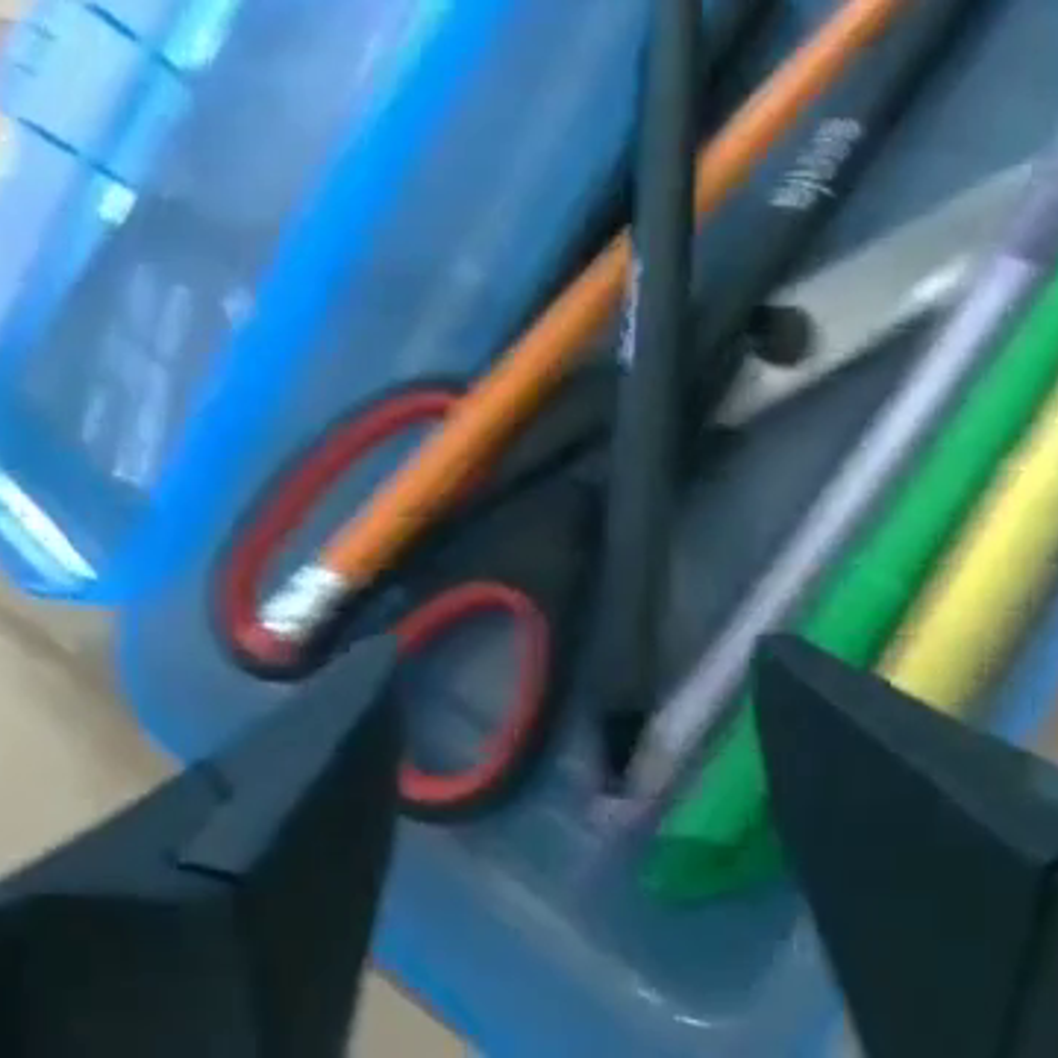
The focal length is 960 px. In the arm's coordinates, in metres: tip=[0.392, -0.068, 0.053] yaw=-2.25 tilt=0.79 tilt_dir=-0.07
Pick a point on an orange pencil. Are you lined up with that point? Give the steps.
Orange pencil: at (492, 412)
Going straight down, the gripper lands at: (736, 713)
Error right in the picture ~ -0.032 m
Error up in the picture ~ 0.050 m
Picture right, in the arm's axes = (cos(yaw), sin(yaw)) = (cos(-2.25), sin(-2.25)) = (-0.628, -0.778)
Picture up, in the arm's axes = (-sin(yaw), cos(yaw)) = (0.778, -0.628)
Move = error right * picture right + error up * picture up = -0.032 * (-0.628, -0.778) + 0.050 * (0.778, -0.628) = (0.059, -0.007) m
New position = tip + move = (0.392, -0.068) + (0.059, -0.007) = (0.451, -0.075) m
Length of the move = sqrt(0.059**2 + (-0.007)**2) = 0.059 m
Lined up (within 0.02 m)? 0.059 >= 0.02, so no
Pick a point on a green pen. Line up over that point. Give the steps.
Green pen: at (712, 850)
Going straight down, the gripper lands at: (736, 713)
Error right in the picture ~ -0.004 m
Error up in the picture ~ -0.021 m
Picture right, in the arm's axes = (cos(yaw), sin(yaw)) = (cos(-2.25), sin(-2.25)) = (-0.628, -0.778)
Picture up, in the arm's axes = (-sin(yaw), cos(yaw)) = (0.778, -0.628)
Move = error right * picture right + error up * picture up = -0.004 * (-0.628, -0.778) + (-0.021) * (0.778, -0.628) = (-0.014, 0.016) m
New position = tip + move = (0.392, -0.068) + (-0.014, 0.016) = (0.378, -0.052) m
Length of the move = sqrt((-0.014)**2 + 0.016**2) = 0.021 m
Lined up already (within 0.02 m)? 0.021 >= 0.02, so no
